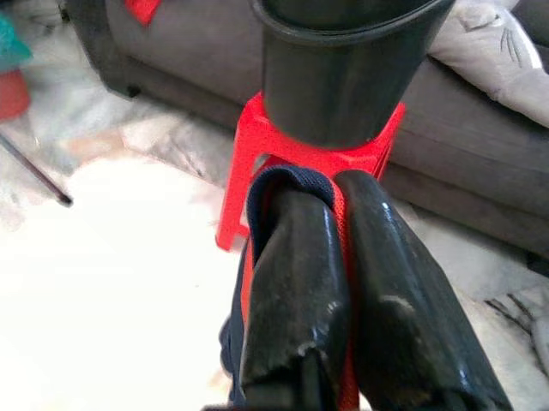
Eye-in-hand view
### Measure the surface at 345,143 to the surface at 313,120, straight line. Use meters. Format: JSON
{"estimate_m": 0.073}

### Find the distance between the surface at 114,274 and the camera. Use meters. Format: JSON
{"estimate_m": 0.851}

### what depth is the surface at 148,60 at
Use meters. Format: JSON
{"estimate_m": 1.036}

### So is the surface at 169,262 further from the camera than 2 m, would you say? Format: JSON
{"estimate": false}

### Is the surface at 488,221 nearer than 0.4 m to the camera or not? Format: JSON
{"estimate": false}

### Is the surface at 345,143 more than 0.76 m from where the picture was taken? Format: JSON
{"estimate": false}

